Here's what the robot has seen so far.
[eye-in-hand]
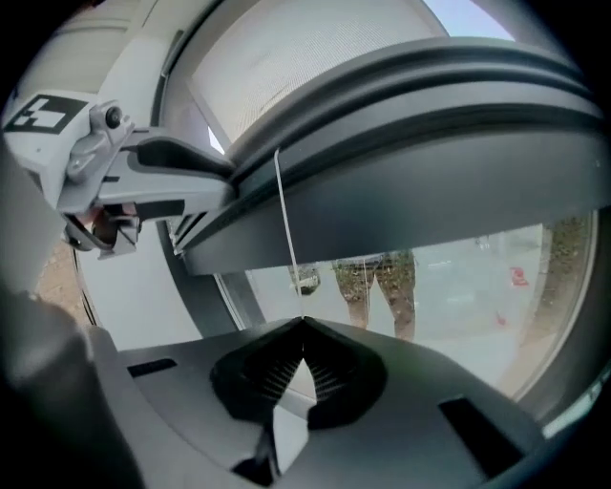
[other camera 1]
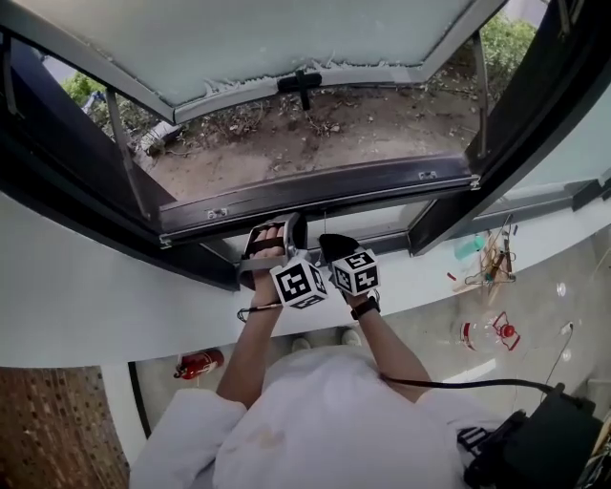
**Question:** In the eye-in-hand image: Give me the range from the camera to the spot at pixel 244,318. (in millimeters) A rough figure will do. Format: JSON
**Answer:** {"estimate_mm": 446}

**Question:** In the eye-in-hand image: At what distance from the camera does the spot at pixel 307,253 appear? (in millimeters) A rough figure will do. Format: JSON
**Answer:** {"estimate_mm": 123}

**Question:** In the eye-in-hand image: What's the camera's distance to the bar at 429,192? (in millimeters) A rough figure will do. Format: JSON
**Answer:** {"estimate_mm": 67}

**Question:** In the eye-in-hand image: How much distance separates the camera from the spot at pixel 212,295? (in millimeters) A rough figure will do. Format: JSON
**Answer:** {"estimate_mm": 383}

